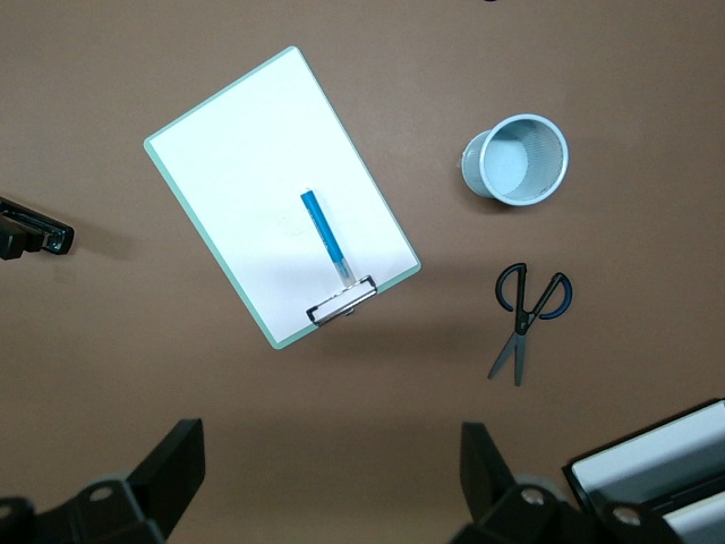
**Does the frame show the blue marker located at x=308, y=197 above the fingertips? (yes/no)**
Yes

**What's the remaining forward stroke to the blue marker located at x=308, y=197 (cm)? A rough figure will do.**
38

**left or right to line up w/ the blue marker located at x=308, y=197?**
left

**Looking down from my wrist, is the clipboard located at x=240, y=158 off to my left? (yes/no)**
Yes

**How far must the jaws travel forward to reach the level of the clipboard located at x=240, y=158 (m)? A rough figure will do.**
0.39

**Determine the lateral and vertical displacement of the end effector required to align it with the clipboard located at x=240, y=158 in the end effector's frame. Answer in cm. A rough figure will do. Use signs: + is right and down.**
-14, -16

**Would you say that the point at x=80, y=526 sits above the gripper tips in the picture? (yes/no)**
No

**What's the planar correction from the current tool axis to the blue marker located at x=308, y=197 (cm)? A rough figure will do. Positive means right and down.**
-5, -11

